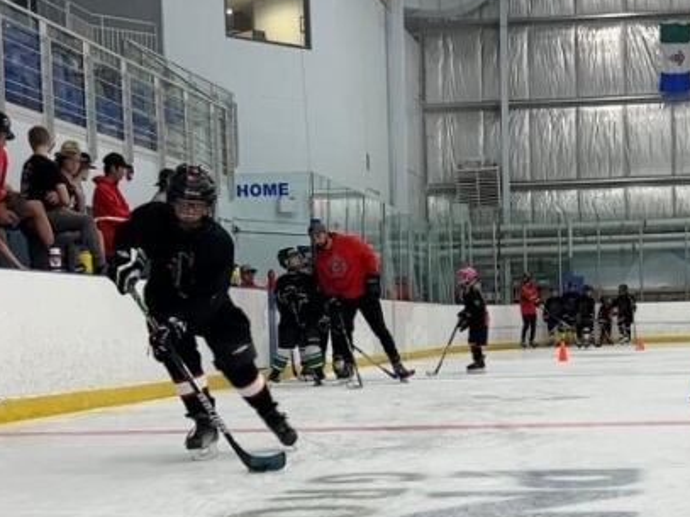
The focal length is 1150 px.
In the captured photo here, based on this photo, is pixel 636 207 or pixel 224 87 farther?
pixel 636 207

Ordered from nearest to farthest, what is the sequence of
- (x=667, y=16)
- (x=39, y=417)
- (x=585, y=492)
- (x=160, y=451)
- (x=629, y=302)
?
(x=585, y=492)
(x=160, y=451)
(x=39, y=417)
(x=629, y=302)
(x=667, y=16)

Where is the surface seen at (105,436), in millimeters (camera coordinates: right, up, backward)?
(-1345, -1001, -6421)

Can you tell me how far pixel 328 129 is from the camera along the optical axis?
22.8 m

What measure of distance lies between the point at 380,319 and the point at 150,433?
204 inches

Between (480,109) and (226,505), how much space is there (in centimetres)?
2808

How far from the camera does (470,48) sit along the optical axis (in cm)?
3093

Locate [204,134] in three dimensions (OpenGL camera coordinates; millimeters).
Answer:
(-2197, 1932, -17824)

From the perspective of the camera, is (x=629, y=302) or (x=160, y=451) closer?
(x=160, y=451)

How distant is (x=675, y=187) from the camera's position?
101 ft

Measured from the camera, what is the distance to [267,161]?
70.2 ft

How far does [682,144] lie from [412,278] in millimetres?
12775

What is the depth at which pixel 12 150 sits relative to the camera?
472 inches

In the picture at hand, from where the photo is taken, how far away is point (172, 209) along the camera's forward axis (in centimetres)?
511

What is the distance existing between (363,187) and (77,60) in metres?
11.6

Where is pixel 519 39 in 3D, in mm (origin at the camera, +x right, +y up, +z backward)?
(4682, 5870, -30835)

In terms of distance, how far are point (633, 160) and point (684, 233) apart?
2.50 m

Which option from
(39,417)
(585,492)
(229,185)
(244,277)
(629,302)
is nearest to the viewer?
(585,492)

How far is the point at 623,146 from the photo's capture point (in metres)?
30.7

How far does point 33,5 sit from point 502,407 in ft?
42.2

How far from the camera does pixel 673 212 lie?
30.6 metres

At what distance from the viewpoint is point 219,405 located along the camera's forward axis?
8831 mm

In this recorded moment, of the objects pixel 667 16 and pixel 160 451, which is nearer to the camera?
pixel 160 451
